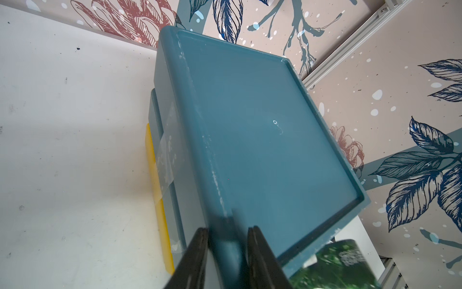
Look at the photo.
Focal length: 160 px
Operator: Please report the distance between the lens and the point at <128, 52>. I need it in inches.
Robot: Roughly 15.7 in.
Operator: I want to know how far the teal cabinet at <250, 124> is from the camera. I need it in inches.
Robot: Roughly 6.3 in.
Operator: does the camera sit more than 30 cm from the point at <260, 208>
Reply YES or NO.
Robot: NO.
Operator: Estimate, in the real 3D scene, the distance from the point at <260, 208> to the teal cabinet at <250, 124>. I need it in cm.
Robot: Roughly 7.4 cm.
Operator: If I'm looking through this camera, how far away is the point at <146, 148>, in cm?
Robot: Roughly 29.3 cm.
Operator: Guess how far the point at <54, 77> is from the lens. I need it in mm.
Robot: Roughly 288 mm.
